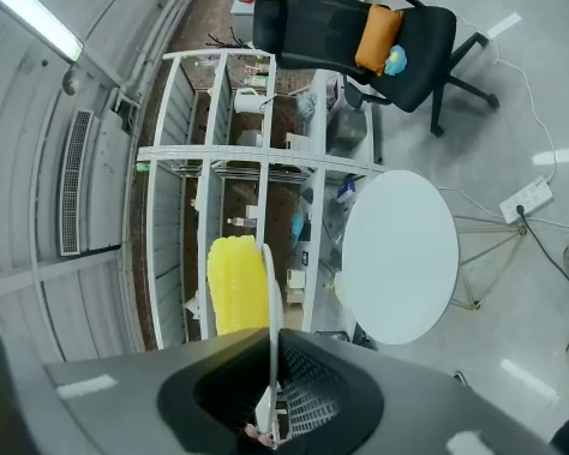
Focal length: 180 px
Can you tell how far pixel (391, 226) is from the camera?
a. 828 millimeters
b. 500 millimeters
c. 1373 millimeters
b
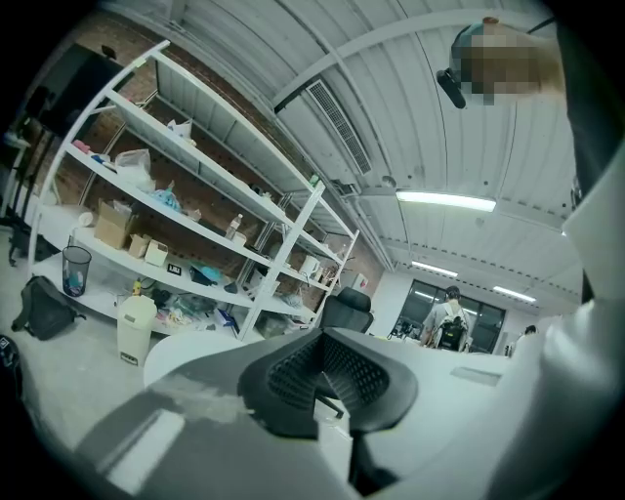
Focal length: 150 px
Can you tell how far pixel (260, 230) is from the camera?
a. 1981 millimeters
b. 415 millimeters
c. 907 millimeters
a
